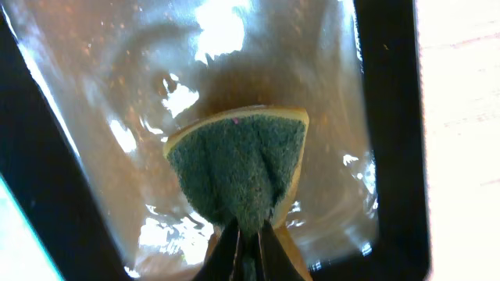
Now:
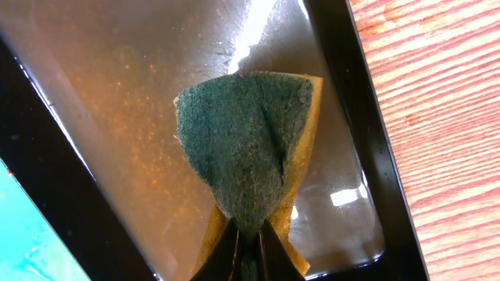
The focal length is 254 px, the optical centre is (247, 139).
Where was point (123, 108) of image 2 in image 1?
[123, 56]
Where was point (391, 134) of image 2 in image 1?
hidden
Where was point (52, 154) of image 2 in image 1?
[20, 99]
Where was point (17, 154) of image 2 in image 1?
out of view
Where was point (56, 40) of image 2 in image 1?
out of view
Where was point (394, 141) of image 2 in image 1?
hidden
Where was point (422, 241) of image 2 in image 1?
hidden
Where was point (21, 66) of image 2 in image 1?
out of view
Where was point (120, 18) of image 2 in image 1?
out of view
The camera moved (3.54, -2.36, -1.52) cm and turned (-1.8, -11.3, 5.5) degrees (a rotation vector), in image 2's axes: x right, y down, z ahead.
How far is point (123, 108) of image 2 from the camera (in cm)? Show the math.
Same point in image 1: (123, 56)
Lens distortion: small
Corrected for the turn = (123, 56) rotated by (1.8, 11.3, -5.5) degrees = (172, 63)
Shift in x = 172 - 123 = 49 px
Pixels from centre = 172 - 247 = -75 px
Depth = (focal length * move right - pixels from centre * move ahead) / shift = (254 * 3.54 - (-75) * (-1.52)) / 49 = (899.16 - 114) / 49 = 785.16 / 49 = 16.0 cm
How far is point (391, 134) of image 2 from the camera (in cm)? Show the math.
Same point in image 1: hidden, so can't triangulate
Depth by eye: about 15.2 cm
